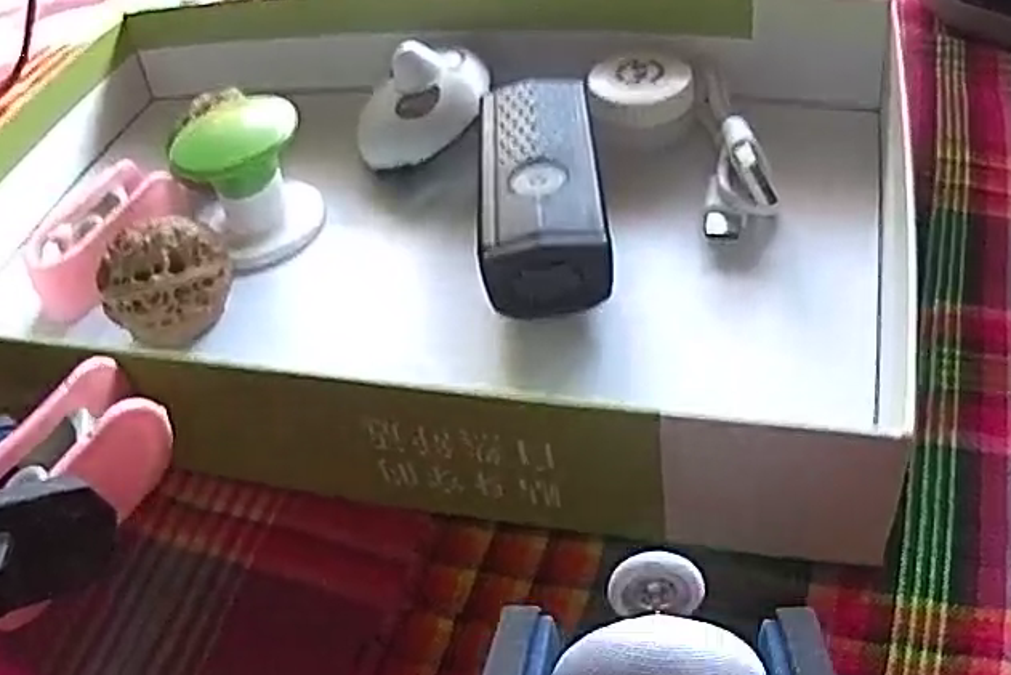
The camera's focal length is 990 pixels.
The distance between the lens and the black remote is twenty centimetres.
